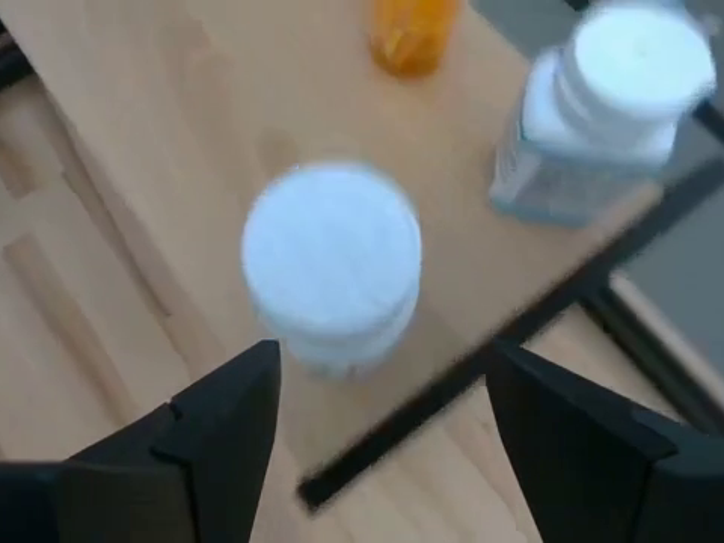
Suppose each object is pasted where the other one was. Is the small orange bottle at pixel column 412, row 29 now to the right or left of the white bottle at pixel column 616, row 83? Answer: Right.
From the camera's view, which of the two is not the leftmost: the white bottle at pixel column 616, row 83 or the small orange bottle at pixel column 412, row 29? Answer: The white bottle.
